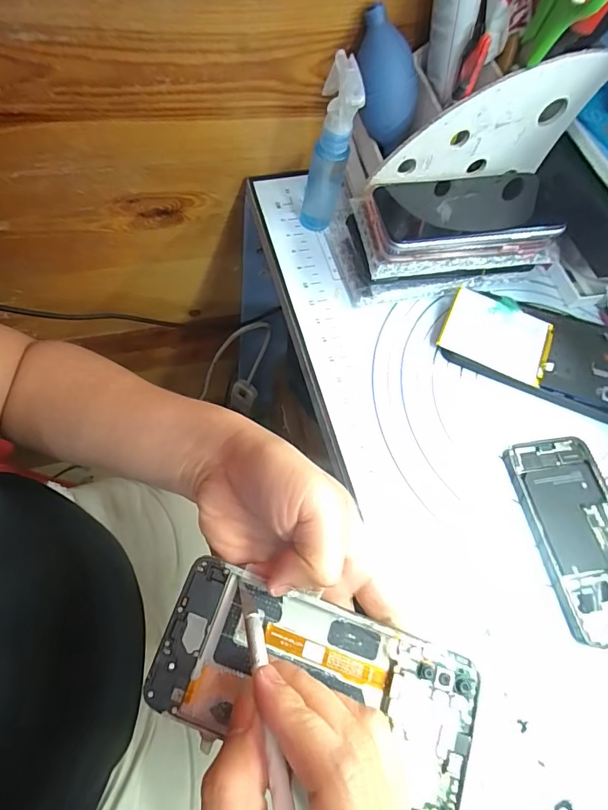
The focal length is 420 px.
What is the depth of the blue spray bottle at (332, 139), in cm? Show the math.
Endpoints: (352, 53), (318, 231)
Physical size ≈ 15.6 cm
Size in pixels = √((352 - 318)² + (231 - 53)²) = 181 px
Distance from the camera = focal length × physical size / size in pixels = 420 × 15.6 / 181 = 36.2 cm
